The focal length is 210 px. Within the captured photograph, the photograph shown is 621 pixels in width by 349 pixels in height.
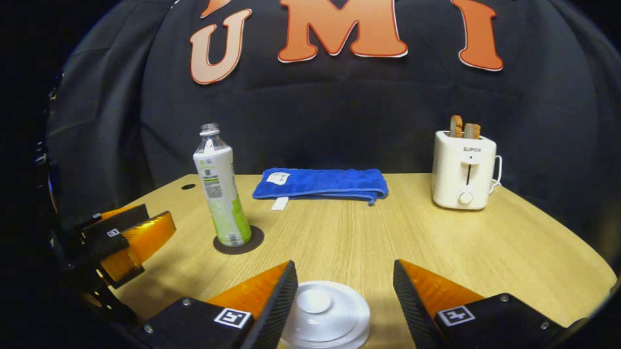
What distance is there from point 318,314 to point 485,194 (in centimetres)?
44.4

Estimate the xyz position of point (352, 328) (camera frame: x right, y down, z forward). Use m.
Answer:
(0.025, 0.132, 0.115)

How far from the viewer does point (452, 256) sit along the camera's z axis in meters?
0.243

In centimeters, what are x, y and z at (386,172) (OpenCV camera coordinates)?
(25.4, -0.7, 66.9)

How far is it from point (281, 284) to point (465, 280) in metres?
0.245

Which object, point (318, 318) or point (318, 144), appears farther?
point (318, 144)

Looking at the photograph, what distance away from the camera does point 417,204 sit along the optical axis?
1.462ft

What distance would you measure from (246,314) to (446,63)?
74.2 centimetres

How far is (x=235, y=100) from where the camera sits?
65.3cm

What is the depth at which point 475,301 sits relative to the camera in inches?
2.34

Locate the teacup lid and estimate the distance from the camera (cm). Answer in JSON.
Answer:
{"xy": [326, 318], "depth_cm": 12.3}

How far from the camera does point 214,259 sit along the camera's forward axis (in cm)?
28.9

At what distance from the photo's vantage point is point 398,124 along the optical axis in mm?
591

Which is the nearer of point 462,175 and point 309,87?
point 462,175

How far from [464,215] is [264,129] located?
64.8 centimetres

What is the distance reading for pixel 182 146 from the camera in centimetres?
77.4

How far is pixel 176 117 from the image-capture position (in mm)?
724
